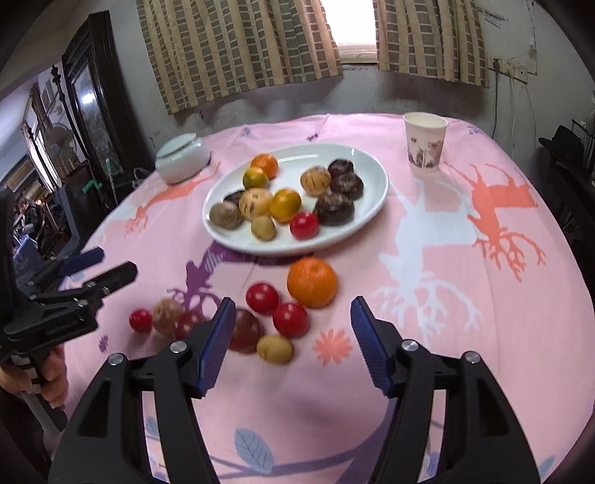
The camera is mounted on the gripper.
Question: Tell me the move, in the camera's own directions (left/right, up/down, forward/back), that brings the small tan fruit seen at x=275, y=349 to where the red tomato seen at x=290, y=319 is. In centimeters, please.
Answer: right 1.2, up 2.1 and forward 1.3

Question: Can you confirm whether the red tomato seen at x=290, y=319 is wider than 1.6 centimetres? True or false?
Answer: True

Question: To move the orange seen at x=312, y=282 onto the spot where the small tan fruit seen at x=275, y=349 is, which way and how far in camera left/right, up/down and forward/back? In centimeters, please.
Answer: left 3.0, down 4.8 and back 2.7

